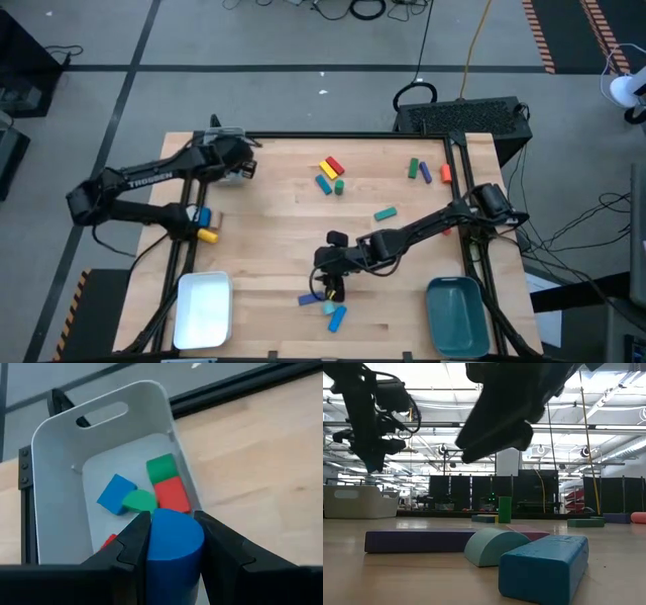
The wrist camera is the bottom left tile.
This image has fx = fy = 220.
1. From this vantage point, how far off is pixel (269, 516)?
Relative to the camera, pixel (269, 516) sits at a depth of 21.5 centimeters.
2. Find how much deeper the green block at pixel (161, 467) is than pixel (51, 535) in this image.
Compared with pixel (51, 535), the green block at pixel (161, 467) is farther from the lens by 4.5 centimeters.
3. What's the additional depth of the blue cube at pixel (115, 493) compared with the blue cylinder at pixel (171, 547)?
The blue cube at pixel (115, 493) is farther from the camera than the blue cylinder at pixel (171, 547) by 15.4 centimeters.
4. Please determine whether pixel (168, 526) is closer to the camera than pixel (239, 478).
yes
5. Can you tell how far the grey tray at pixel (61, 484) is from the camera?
The grey tray at pixel (61, 484) appears at a camera distance of 22.5 centimeters.
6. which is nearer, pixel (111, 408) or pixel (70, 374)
Comparing how far pixel (111, 408) and pixel (70, 374) are from the camera, the nearer is pixel (111, 408).
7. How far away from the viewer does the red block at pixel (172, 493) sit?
The red block at pixel (172, 493) sits 21.8 centimeters from the camera.
